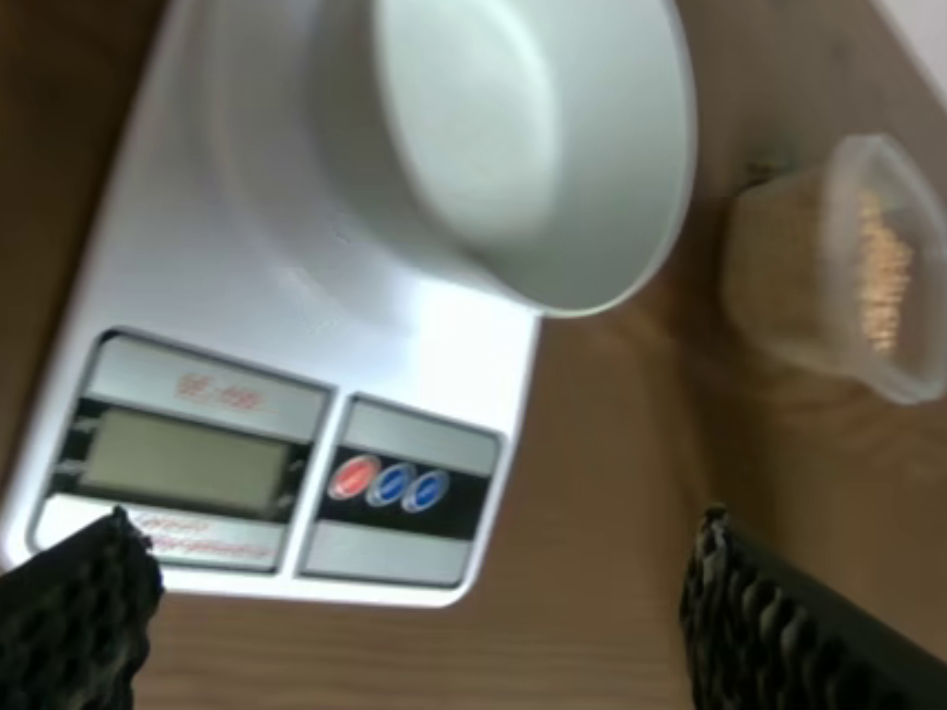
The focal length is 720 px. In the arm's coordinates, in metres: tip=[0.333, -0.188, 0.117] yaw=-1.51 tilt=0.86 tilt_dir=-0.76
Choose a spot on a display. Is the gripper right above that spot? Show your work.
Display: pixel (162, 456)
Spot straight below the gripper: (135, 473)
Gap right in the image ≈ 0.006 m
Gap up in the image ≈ 0.004 m
Image right, in the arm's axes = (cos(yaw), sin(yaw)) = (cos(-1.51), sin(-1.51)) = (0.061, -0.998)
Image up, in the arm's axes = (-sin(yaw), cos(yaw)) = (0.998, 0.061)
Move = gap right × image right + gap up × image up = 0.006 × (0.061, -0.998) + 0.004 × (0.998, 0.061) = (0.004, -0.006) m
Target = tip + move = (0.333, -0.188) + (0.004, -0.006) = (0.337, -0.194) m
Distance to move = √(0.004² + (-0.006)²) = 0.007 m
Lined up (within 0.02 m)? 0.007 < 0.02, so yes
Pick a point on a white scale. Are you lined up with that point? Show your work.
White scale: pixel (279, 408)
Spot straight below the gripper: (135, 473)
Gap right in the image ≈ 0.038 m
Gap up in the image ≈ 0.016 m
Image right, in the arm's axes = (cos(yaw), sin(yaw)) = (cos(-1.51), sin(-1.51)) = (0.061, -0.998)
Image up, in the arm's axes = (-sin(yaw), cos(yaw)) = (0.998, 0.061)
Move = gap right × image right + gap up × image up = 0.038 × (0.061, -0.998) + 0.016 × (0.998, 0.061) = (0.018, -0.037) m
Target = tip + move = (0.333, -0.188) + (0.018, -0.037) = (0.351, -0.225) m
Distance to move = √(0.018² + (-0.037)²) = 0.041 m
Lined up (within 0.02 m)? 0.041 ≥ 0.02, so no
